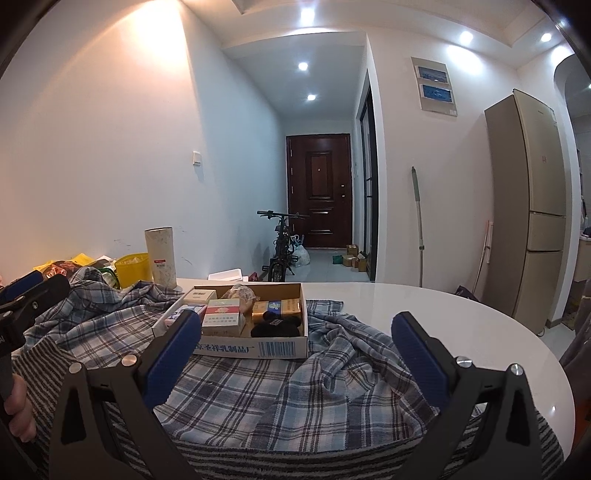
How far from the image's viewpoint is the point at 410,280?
58.92 inches

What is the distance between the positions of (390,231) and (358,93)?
6.838 ft

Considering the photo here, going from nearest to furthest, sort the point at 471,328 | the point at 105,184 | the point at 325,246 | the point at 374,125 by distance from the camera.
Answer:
the point at 471,328 < the point at 105,184 < the point at 374,125 < the point at 325,246

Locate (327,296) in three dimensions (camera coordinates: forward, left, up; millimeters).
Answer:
(523, -78, -116)

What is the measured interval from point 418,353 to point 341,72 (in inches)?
111.95

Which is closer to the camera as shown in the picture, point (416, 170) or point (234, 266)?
point (416, 170)

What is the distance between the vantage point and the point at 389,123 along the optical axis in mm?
1324

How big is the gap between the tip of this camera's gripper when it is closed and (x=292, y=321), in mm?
212

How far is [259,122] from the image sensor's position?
2.55 meters

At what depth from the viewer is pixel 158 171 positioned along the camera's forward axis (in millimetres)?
1024

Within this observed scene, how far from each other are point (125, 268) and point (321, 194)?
3.97 metres

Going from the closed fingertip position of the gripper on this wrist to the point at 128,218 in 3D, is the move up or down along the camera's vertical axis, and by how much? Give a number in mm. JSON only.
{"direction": "up", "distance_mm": 171}

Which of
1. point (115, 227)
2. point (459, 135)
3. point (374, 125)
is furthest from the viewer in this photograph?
point (374, 125)

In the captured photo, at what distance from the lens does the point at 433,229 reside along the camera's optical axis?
140.2cm

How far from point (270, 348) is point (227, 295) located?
173mm

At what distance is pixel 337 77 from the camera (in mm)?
2124

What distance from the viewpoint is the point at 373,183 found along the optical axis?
242.3cm

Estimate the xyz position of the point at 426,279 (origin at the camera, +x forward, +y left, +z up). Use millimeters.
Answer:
(1470, -977, -243)

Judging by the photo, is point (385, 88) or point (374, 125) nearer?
point (385, 88)

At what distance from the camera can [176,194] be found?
3.969 ft

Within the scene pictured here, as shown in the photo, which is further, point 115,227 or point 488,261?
point 488,261

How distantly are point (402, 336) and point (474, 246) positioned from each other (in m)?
1.85

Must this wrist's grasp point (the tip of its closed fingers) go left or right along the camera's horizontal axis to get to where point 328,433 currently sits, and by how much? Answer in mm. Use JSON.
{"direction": "right", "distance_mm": 32}

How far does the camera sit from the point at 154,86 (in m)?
0.83

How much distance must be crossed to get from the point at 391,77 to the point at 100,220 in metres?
2.00

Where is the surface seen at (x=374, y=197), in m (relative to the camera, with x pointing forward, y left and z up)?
(2.442, -0.915, 0.561)

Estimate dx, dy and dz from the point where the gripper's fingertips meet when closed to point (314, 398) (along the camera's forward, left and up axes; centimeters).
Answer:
(8.6, -2.1, -13.5)
